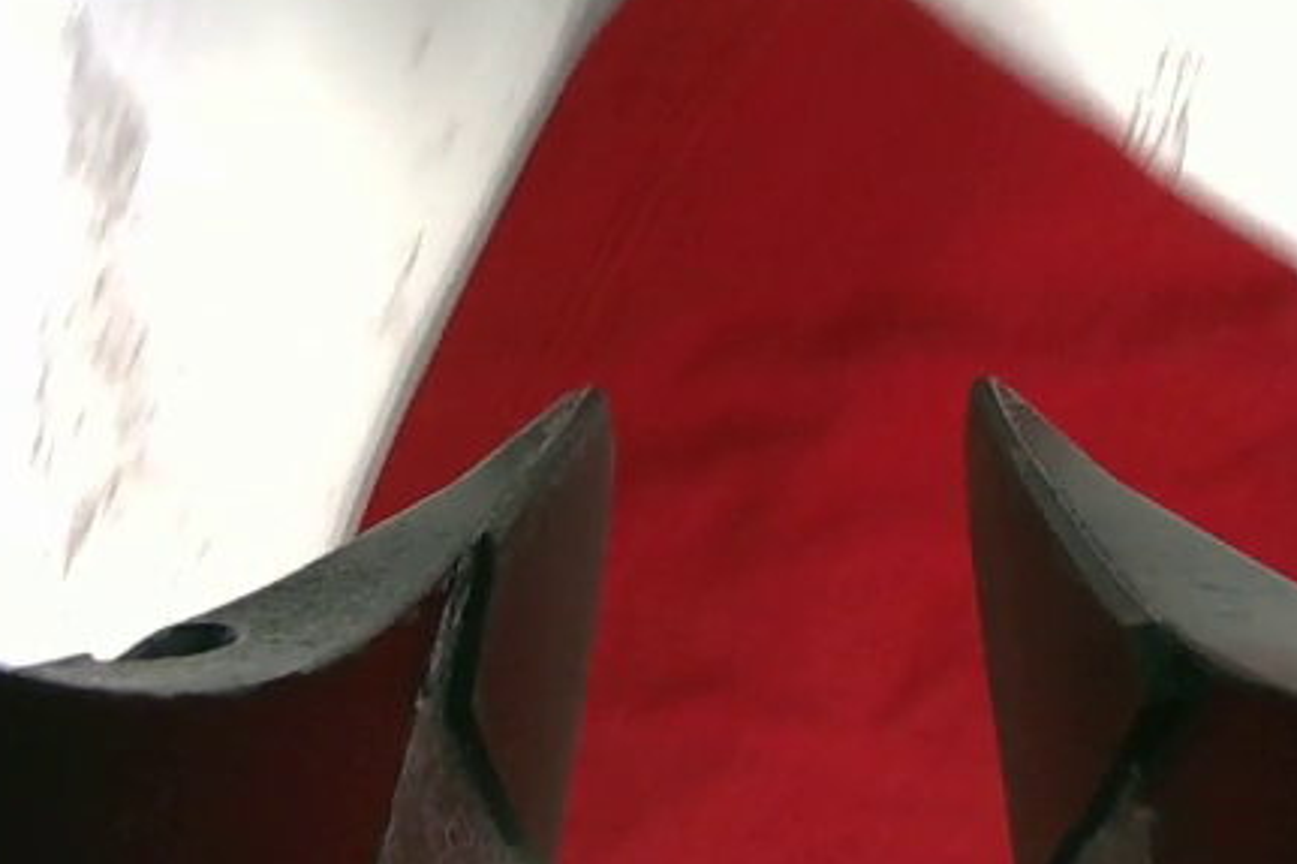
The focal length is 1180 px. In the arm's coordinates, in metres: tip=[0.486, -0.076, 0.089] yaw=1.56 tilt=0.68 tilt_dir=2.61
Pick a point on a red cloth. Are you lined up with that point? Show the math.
Red cloth: at (789, 221)
Going straight down, the gripper lands at: (639, 266)
Error right in the picture ≈ 0.029 m
Error up in the picture ≈ 0.005 m
Picture right, in the arm's axes = (cos(yaw), sin(yaw)) = (cos(1.56), sin(1.56)) = (0.011, 1.000)
Picture up, in the arm's axes = (-sin(yaw), cos(yaw)) = (-1.000, 0.011)
Move = error right × picture right + error up × picture up = 0.029 × (0.011, 1.000) + 0.005 × (-1.000, 0.011) = (-0.005, 0.029) m
New position = tip + move = (0.486, -0.076) + (-0.005, 0.029) = (0.481, -0.047) m
Distance to move = √((-0.005)² + 0.029²) = 0.029 m
Lined up (within 0.02 m)? 0.029 ≥ 0.02, so no
